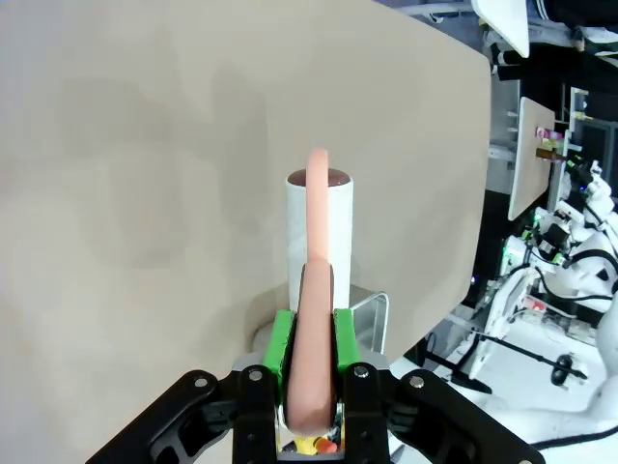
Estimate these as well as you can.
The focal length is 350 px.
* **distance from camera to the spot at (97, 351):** 10in
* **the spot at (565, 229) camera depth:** 29in
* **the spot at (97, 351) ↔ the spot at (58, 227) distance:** 4in
